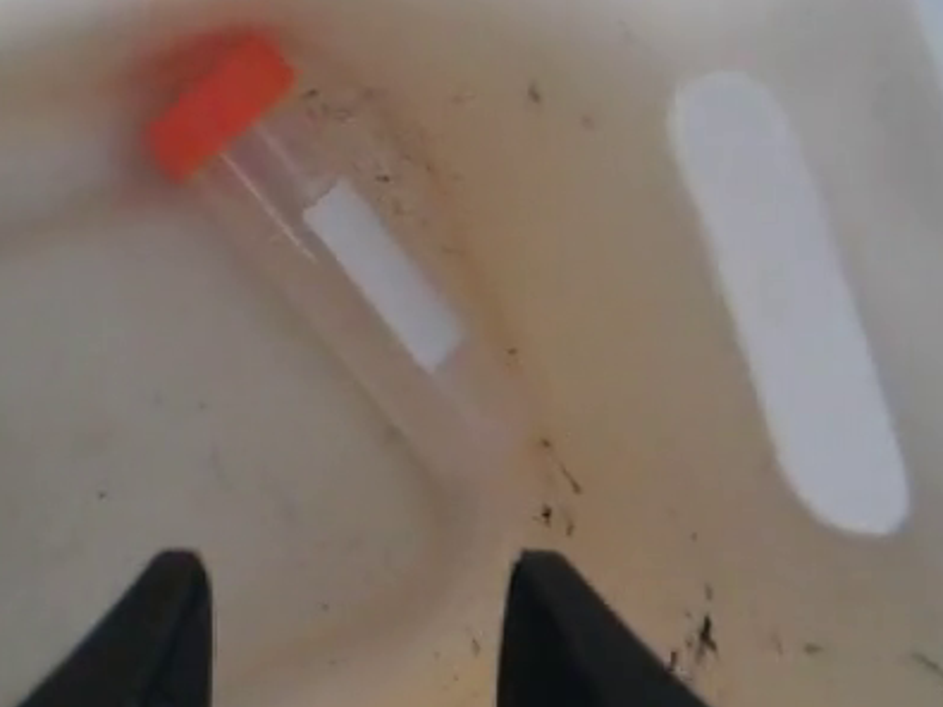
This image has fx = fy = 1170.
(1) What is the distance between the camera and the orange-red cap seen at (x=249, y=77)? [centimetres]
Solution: I'd say 24.9 centimetres.
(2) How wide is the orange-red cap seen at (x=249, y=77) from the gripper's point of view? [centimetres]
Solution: 1.4 centimetres or so.
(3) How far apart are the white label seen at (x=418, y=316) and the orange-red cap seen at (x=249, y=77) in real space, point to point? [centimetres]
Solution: It comes to 6.7 centimetres.
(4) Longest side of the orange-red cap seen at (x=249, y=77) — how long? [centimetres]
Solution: Around 3.6 centimetres, longest side.
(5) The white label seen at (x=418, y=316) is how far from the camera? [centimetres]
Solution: 27.3 centimetres, roughly.
